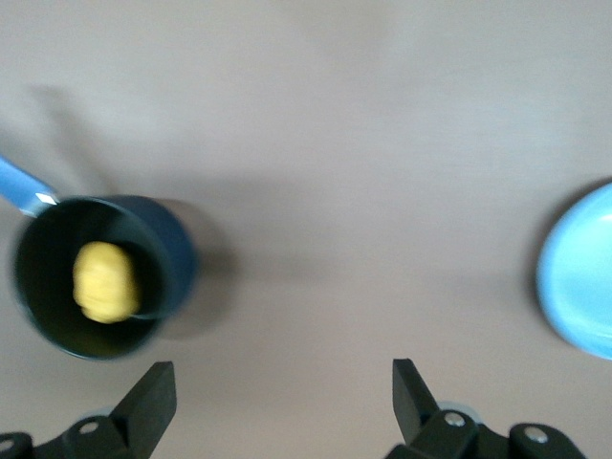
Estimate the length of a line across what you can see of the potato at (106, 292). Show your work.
Physical size ≈ 8.9 cm
Edge pixels: (106, 243), (106, 323)
Size in pixels = 323 - 243 = 80 px
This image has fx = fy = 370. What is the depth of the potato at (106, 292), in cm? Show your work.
Distance from the camera = focal length · physical size / size in pixels = 370 · 8.9 / 80 = 41.2 cm
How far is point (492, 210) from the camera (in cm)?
39.5
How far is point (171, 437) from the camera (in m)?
0.486
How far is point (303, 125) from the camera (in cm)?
39.9
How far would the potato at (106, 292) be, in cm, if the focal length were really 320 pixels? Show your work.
Distance from the camera = focal length · physical size / size in pixels = 320 · 8.9 / 80 = 35.6 cm
